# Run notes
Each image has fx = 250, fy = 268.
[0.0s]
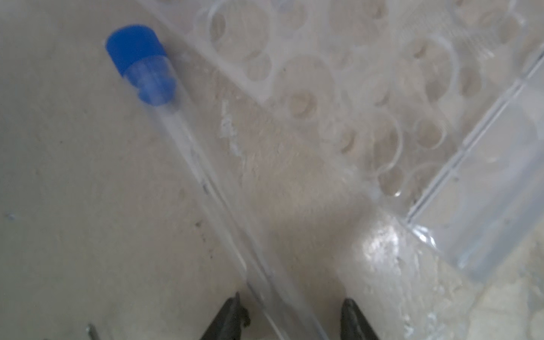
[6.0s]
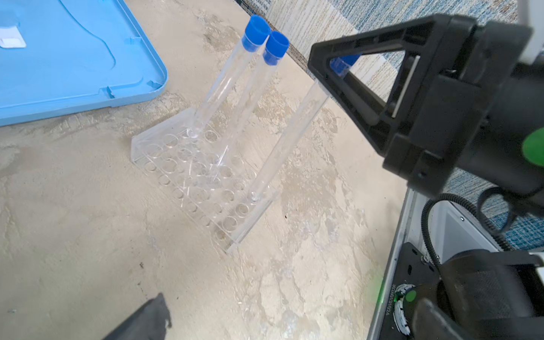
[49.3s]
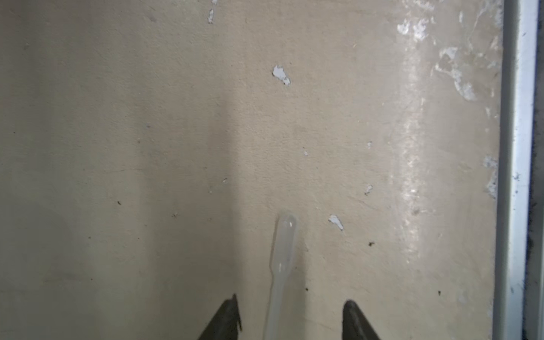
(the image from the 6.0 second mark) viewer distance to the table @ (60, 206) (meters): 0.223
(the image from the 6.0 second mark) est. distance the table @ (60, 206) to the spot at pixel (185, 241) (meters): 0.101
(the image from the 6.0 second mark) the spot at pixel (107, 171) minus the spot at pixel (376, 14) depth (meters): -0.189
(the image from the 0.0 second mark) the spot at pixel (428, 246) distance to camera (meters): 0.090
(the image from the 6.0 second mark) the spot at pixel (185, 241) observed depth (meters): 0.251
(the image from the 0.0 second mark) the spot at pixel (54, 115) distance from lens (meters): 0.100
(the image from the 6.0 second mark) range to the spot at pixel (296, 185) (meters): 0.346
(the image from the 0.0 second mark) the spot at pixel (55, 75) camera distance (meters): 0.098
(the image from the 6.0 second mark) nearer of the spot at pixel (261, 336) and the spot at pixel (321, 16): spot at pixel (261, 336)
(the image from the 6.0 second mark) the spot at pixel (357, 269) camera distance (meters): 0.322
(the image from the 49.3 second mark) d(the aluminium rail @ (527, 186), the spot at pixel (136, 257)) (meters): 0.223
